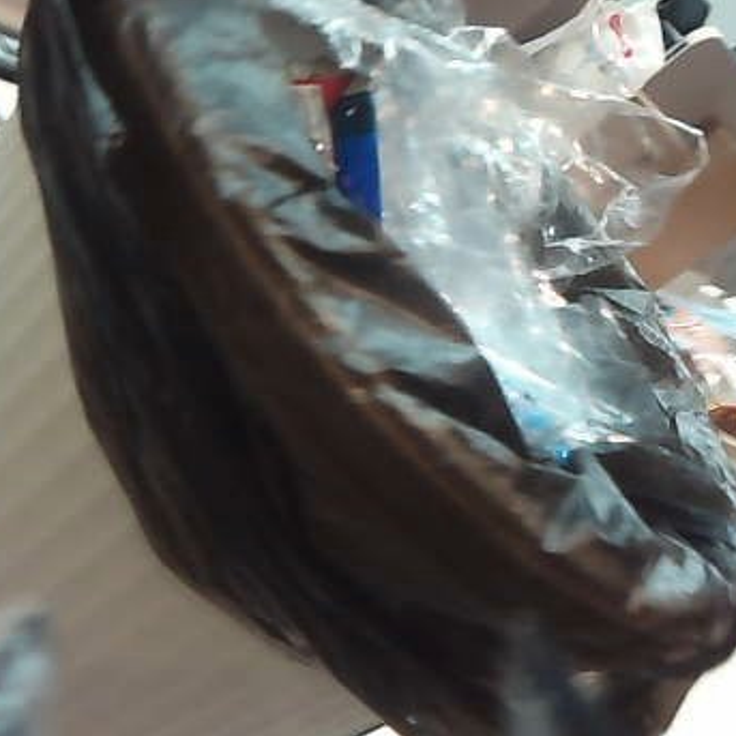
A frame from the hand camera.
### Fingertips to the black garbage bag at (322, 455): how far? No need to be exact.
74 millimeters

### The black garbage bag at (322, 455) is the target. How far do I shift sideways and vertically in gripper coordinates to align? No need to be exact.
1 millimeter right, 32 millimeters down

